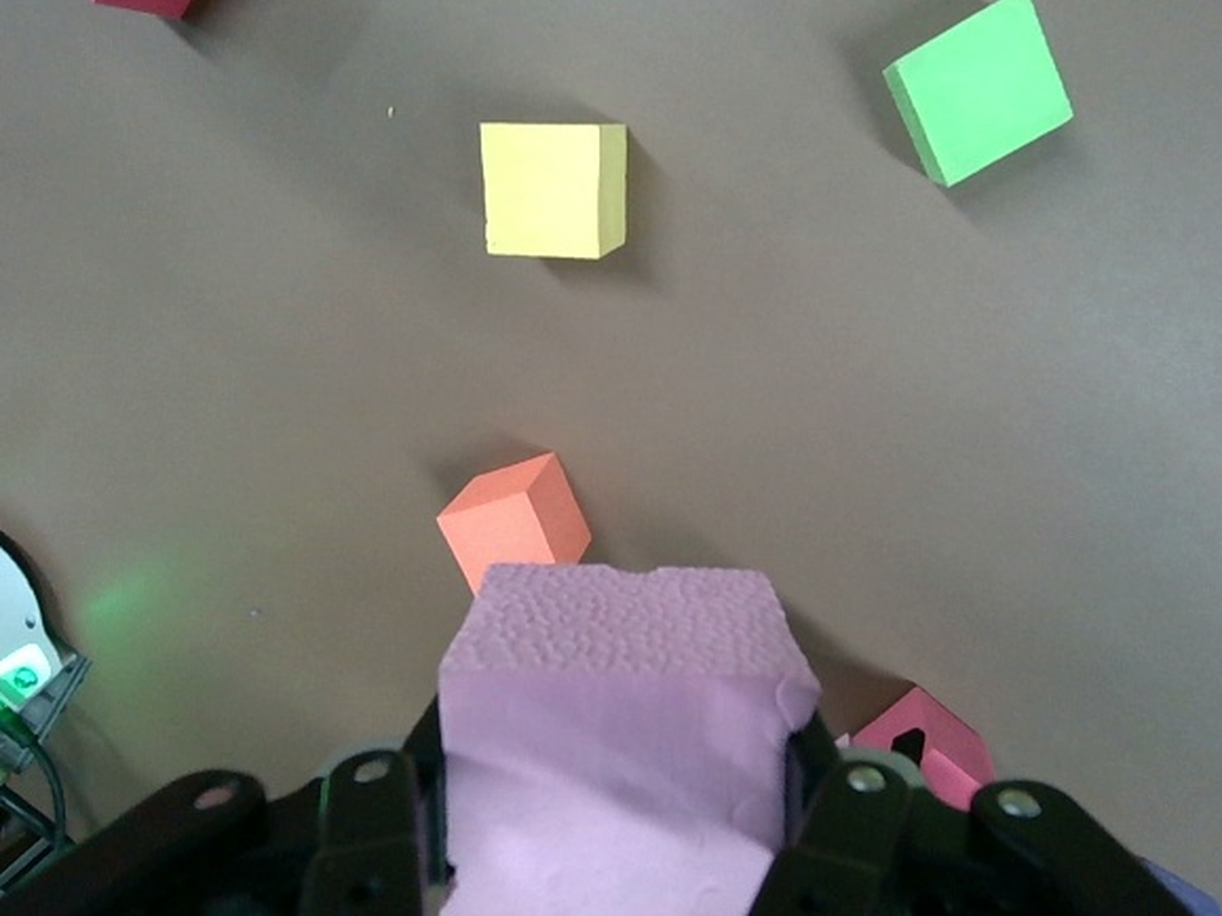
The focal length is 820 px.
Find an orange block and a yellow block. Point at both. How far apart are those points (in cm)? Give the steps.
Orange block: at (518, 516), depth ~ 46.3 cm
Yellow block: at (551, 176), depth ~ 39.8 cm
Offset in the image plane ~ 17.6 cm
Depth offset = 46.3 - 39.8 = 6.5 cm
Distance = sqrt(offset in the image plane**2 + depth offset**2) = sqrt(17.6**2 + 6.5**2) = 18.8 cm
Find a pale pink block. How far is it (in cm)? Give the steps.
Pixel: (621, 710)
Opposite edges: (444, 740), (786, 740)
Size in pixels = 786 - 444 = 342 px
Physical size ~ 5.1 cm
Distance = focal length * physical size / size in pixels = 820 * 5.1 / 342 = 12.2 cm
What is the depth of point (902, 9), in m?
0.404
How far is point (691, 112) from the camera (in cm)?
43.6
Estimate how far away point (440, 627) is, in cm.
57.0
